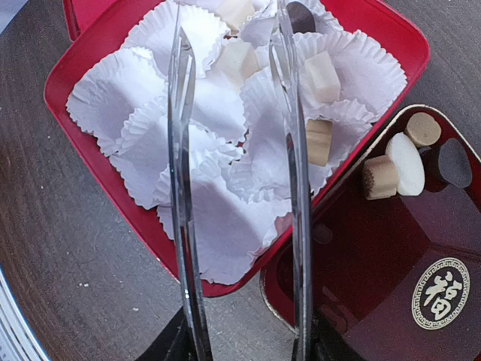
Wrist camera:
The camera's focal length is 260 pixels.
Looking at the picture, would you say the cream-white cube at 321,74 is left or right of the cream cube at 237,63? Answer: right
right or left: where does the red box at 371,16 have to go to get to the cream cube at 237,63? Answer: left
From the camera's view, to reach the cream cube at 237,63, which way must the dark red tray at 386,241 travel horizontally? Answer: left
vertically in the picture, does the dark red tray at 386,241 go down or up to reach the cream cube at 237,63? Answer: up
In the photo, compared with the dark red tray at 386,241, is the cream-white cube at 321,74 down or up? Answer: up
